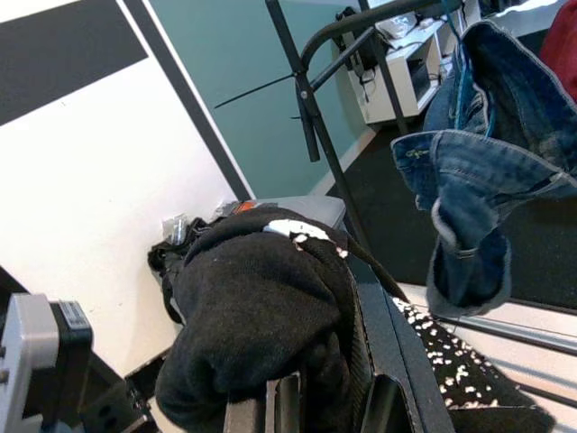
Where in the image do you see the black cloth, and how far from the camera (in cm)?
(262, 324), 7.2 cm

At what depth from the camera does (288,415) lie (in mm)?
67

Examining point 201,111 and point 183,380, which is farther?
point 201,111

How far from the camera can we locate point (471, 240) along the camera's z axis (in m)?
0.374

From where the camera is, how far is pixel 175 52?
4.057 ft

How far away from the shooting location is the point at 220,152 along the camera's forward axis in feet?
4.540

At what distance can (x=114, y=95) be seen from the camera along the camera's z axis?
111.1 centimetres

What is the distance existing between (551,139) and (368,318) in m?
0.385

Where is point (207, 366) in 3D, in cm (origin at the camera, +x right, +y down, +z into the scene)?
(-1.5, 3.0, 6.9)

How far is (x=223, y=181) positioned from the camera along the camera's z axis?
1.395 m

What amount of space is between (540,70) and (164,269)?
1.094 meters

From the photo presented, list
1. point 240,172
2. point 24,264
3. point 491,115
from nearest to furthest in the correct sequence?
1. point 491,115
2. point 24,264
3. point 240,172

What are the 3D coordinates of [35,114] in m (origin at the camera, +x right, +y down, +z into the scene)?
(-0.675, -0.261, 0.975)

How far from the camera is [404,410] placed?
0.065 meters

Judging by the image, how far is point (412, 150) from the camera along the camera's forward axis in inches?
15.94

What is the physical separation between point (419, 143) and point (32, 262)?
1.045 metres

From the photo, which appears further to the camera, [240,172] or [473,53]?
[240,172]

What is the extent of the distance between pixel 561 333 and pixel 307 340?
41.86 inches
